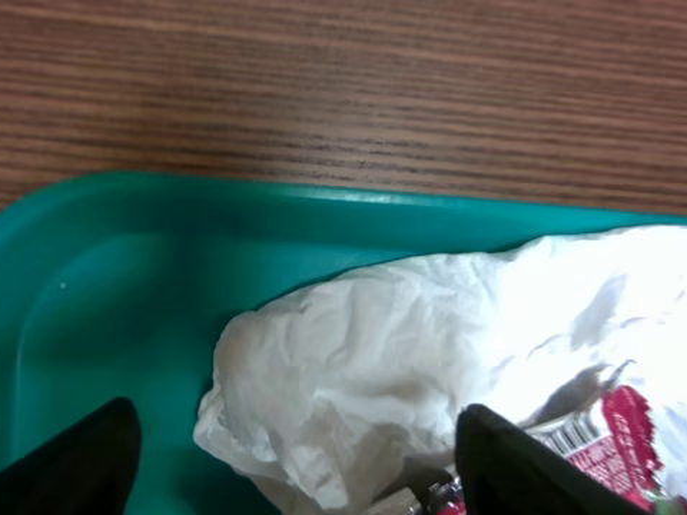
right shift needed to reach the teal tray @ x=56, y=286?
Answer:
no
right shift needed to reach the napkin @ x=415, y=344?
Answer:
yes
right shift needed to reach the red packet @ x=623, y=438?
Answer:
yes
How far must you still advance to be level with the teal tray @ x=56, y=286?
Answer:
3.3 cm
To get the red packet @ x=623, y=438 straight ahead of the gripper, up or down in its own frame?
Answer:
down
